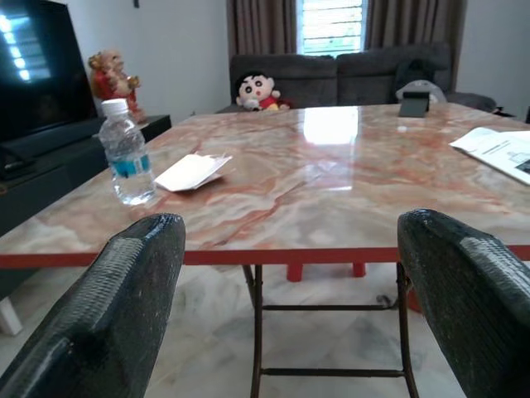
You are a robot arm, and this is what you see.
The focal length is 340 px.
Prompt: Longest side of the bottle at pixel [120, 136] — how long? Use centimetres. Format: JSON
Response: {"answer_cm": 13.6}

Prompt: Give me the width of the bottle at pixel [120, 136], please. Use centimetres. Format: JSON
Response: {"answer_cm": 4.8}

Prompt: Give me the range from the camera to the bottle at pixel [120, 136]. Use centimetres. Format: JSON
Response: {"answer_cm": 42.0}

